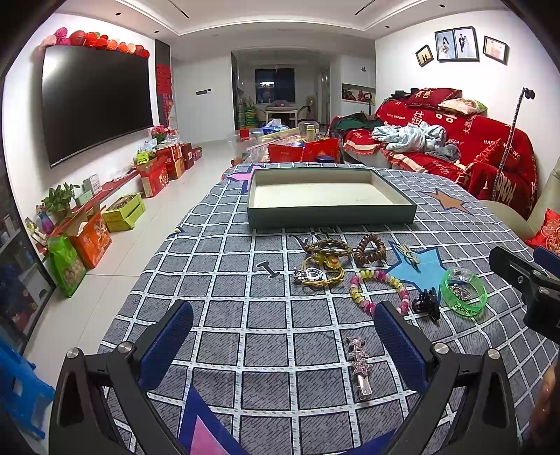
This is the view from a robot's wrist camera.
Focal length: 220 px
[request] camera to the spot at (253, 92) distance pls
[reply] 490.1 centimeters.
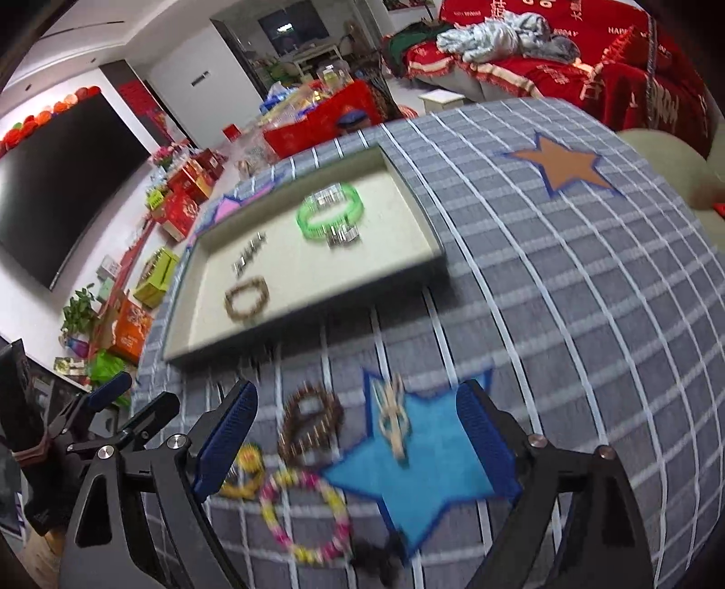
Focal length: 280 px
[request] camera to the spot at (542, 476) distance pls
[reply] 5.2 centimeters.
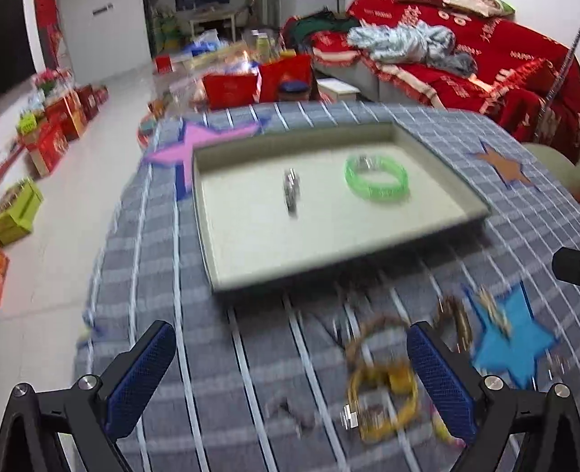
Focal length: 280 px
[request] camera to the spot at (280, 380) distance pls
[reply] 17.3 centimeters.
